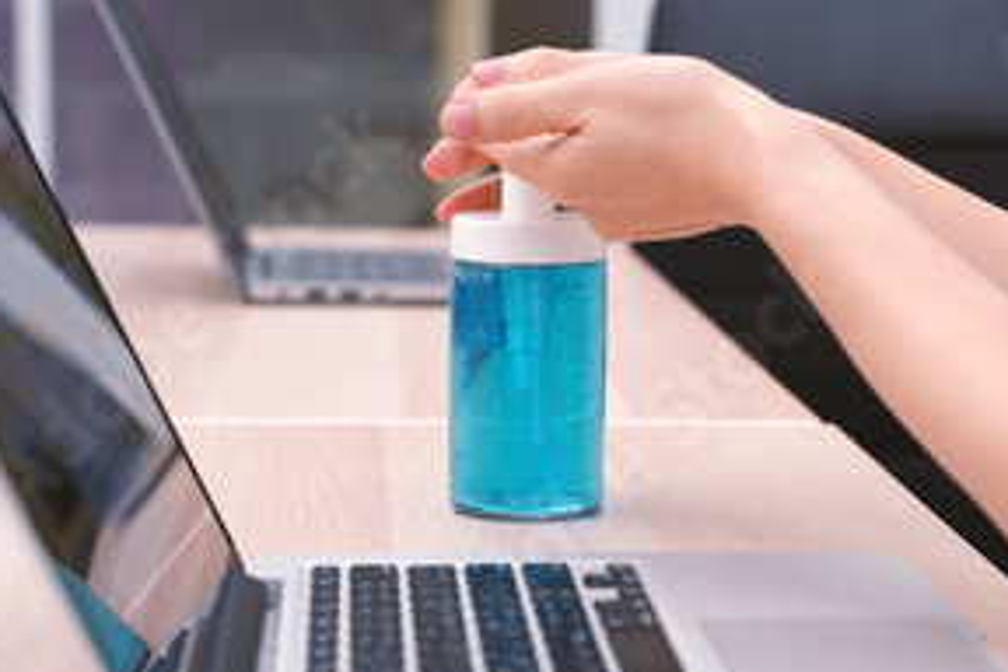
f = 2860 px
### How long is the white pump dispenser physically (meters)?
~0.05m.

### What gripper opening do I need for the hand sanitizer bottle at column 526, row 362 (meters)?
~0.05m.

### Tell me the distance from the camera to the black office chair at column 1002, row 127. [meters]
~1.80m.

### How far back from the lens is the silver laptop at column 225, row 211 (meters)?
~1.66m.

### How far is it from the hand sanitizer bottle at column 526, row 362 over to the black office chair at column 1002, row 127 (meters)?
~0.85m.

